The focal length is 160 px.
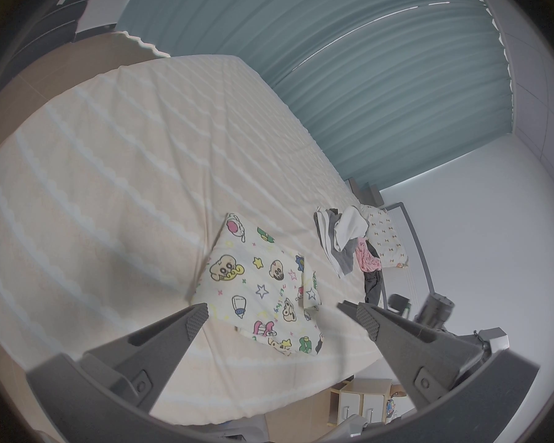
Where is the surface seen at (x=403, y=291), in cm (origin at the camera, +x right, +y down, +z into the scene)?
(110.5, 60.5, 108.1)

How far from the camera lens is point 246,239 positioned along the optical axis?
0.930ft

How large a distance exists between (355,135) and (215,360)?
1.749 meters

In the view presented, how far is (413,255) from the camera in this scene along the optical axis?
3.852 ft

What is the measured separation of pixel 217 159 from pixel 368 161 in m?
1.716

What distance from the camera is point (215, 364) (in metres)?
0.181

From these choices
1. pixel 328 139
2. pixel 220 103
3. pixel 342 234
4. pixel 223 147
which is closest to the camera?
pixel 223 147

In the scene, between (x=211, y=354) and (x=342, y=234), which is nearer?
(x=211, y=354)

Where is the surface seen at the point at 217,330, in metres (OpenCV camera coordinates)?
(-0.094, 0.169, 0.210)

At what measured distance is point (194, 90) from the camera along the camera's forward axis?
362 millimetres

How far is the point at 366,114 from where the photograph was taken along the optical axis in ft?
3.695

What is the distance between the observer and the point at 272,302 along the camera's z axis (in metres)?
0.265

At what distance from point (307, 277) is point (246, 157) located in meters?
0.356

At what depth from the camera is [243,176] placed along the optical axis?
39.4 cm

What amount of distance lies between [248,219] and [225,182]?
9.6 cm

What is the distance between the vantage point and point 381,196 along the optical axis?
1.748 metres

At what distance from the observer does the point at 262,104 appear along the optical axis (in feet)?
2.231

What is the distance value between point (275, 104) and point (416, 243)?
65.53 inches

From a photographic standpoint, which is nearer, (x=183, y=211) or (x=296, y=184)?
(x=183, y=211)

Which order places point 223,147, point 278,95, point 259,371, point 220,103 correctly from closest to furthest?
point 259,371
point 223,147
point 220,103
point 278,95

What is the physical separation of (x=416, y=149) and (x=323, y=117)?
1100 mm

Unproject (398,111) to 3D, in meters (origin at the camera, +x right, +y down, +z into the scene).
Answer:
(1.070, -0.998, 1.025)

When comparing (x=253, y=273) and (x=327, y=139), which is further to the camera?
(x=327, y=139)
